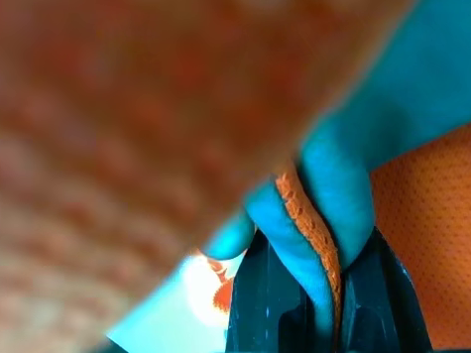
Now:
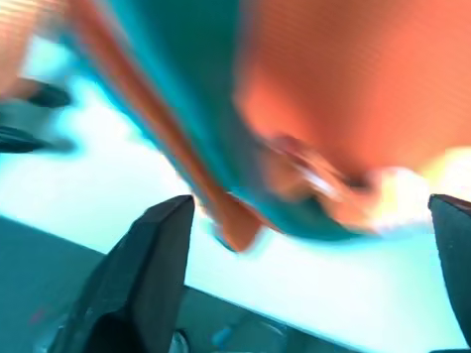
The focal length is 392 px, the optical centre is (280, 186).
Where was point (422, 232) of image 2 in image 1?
out of view
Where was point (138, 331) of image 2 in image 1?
on the gripper
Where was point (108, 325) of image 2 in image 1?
on the gripper
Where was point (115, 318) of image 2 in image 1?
on the gripper
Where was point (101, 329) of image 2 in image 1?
on the gripper
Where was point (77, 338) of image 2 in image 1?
on the gripper
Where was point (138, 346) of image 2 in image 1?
on the gripper
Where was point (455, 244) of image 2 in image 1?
on the gripper
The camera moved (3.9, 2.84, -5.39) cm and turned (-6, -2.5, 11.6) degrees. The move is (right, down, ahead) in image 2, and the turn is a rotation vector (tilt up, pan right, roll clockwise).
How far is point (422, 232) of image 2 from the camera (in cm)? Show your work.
In image 1: out of view, so can't triangulate
Depth by eye ~ 25.9 cm
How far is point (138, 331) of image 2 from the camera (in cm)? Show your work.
In image 1: it moves with the camera, so can't triangulate
Depth by eye ~ 7.7 cm
